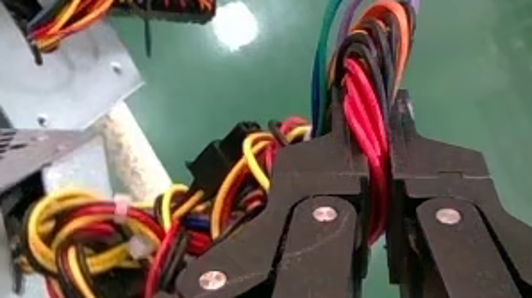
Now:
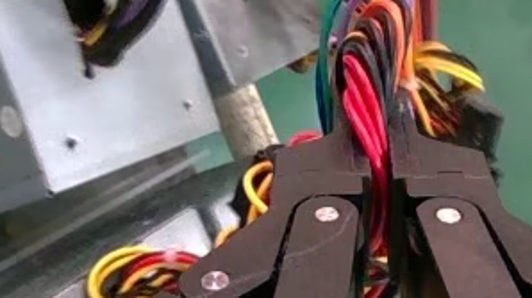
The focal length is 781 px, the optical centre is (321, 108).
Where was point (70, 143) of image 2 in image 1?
out of view
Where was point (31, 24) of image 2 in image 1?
out of view
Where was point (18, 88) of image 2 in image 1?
out of view
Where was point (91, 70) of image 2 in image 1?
out of view
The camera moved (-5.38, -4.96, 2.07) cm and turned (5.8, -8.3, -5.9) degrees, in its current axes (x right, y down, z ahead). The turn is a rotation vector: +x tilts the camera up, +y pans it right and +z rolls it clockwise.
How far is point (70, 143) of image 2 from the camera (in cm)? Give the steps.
Same point in image 1: out of view, so can't triangulate
Depth by eye: about 24.7 cm
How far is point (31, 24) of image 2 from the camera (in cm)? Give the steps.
Same point in image 1: out of view, so can't triangulate
Depth by eye: about 24.5 cm
